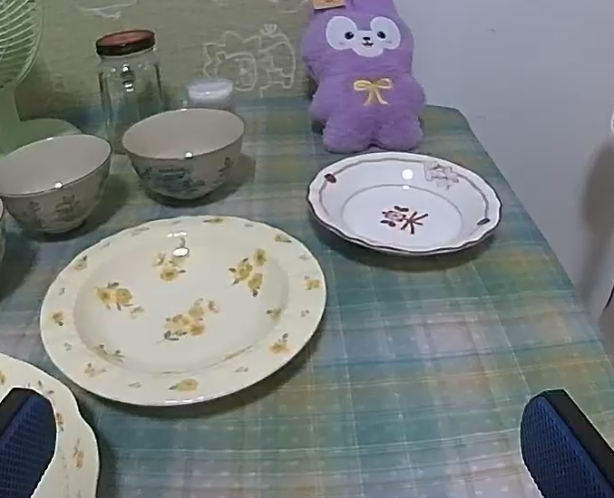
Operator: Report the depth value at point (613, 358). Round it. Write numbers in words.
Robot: Thirty-seven centimetres.
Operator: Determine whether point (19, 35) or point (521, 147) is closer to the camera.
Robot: Point (19, 35).
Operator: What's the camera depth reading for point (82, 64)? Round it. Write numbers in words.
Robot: Seventy-one centimetres.
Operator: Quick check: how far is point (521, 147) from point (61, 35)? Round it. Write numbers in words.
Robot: Seventy centimetres.
